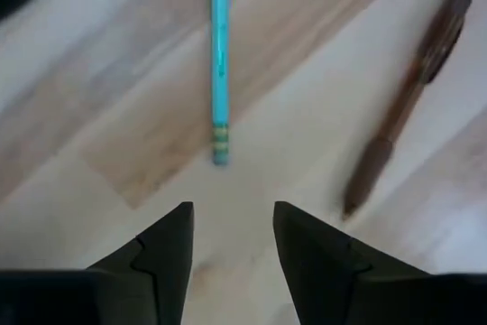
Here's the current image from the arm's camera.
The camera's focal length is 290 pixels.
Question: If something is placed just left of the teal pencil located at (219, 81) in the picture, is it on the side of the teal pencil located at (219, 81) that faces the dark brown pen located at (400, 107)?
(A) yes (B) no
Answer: (B) no

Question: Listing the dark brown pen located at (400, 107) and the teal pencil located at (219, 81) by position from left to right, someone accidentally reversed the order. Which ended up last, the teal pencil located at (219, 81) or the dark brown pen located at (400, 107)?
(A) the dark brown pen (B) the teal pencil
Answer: (B) the teal pencil

